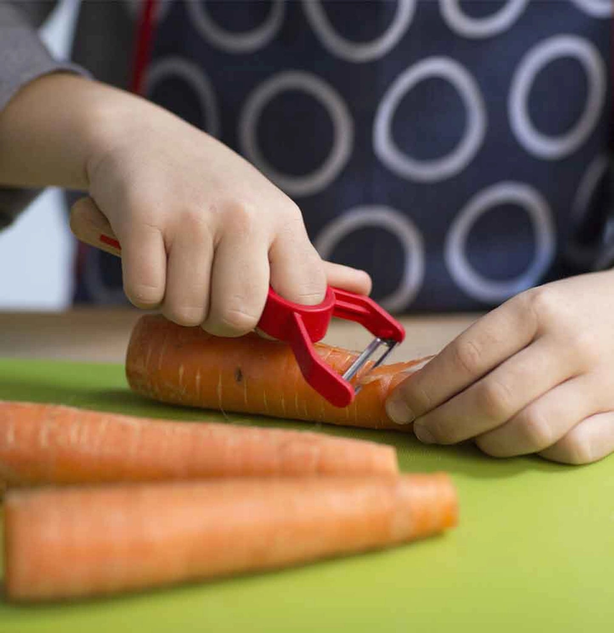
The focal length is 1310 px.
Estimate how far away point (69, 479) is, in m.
0.451
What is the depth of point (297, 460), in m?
0.443
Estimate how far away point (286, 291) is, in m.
0.489
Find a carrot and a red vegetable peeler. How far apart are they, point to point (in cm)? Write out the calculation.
Carrot: at (207, 530), depth ≈ 40.2 cm
Red vegetable peeler: at (288, 317), depth ≈ 49.1 cm
Offset across the image ≈ 7.0 cm
Depth offset = 49.1 - 40.2 = 8.9 cm
Distance = sqrt(offset across the image^2 + depth offset^2) = sqrt(7.0^2 + 8.9^2) = 11.3 cm
